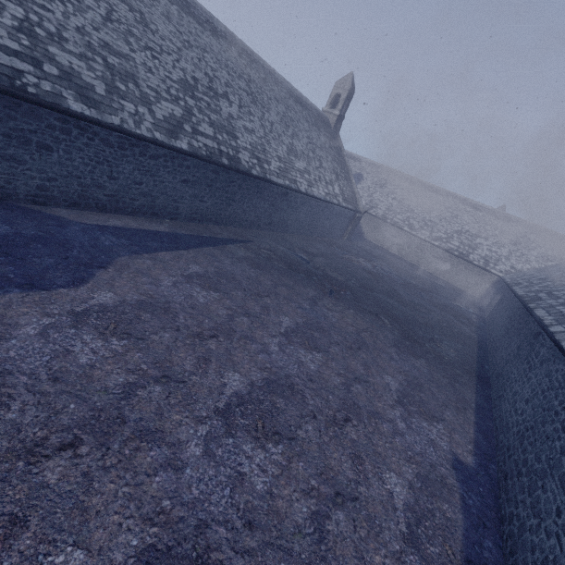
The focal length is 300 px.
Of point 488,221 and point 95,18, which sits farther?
point 488,221

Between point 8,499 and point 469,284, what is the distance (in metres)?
35.6

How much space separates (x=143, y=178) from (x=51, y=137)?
292 centimetres

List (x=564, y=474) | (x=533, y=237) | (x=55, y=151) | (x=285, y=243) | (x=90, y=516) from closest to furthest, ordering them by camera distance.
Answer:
1. (x=90, y=516)
2. (x=564, y=474)
3. (x=55, y=151)
4. (x=285, y=243)
5. (x=533, y=237)

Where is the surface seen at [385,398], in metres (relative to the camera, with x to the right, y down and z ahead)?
(2.53, 2.85, 7.38)

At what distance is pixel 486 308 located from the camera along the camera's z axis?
25277 mm

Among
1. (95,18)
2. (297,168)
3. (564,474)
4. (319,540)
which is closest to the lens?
(319,540)

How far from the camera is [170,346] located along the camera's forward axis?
19.2 feet

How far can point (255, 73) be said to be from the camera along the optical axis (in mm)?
17828

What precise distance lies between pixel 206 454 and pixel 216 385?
1347 millimetres

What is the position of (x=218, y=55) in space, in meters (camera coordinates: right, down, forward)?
(-3.29, -11.65, 15.00)

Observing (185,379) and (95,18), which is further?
(95,18)

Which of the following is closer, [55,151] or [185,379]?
[185,379]

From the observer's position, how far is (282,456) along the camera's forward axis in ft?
15.5

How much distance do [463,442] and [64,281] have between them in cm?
972

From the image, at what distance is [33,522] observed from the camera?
115 inches

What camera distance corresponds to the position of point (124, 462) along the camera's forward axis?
12.1 ft

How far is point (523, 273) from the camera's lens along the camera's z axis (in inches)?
1074

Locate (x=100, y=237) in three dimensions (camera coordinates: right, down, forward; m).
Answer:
(-5.32, -1.33, 8.56)

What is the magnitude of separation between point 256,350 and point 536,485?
5.58 m

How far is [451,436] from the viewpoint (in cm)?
714

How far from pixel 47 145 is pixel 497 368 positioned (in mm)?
16828

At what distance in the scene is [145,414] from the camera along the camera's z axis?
14.3 ft
